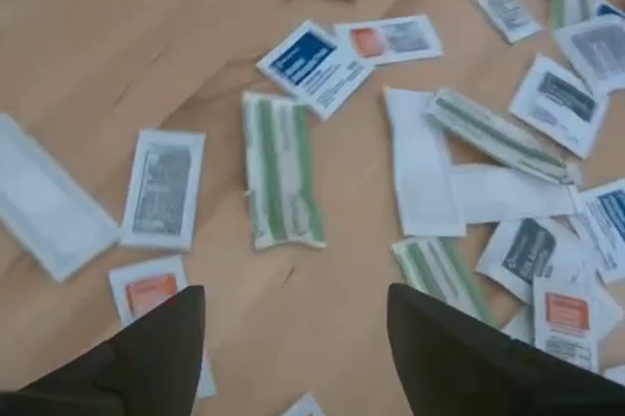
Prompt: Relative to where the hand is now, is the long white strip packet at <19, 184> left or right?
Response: Left

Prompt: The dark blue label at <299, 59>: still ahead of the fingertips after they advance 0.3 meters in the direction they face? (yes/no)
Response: No

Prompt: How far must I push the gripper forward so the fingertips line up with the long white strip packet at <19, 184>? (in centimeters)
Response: 9.4 centimeters

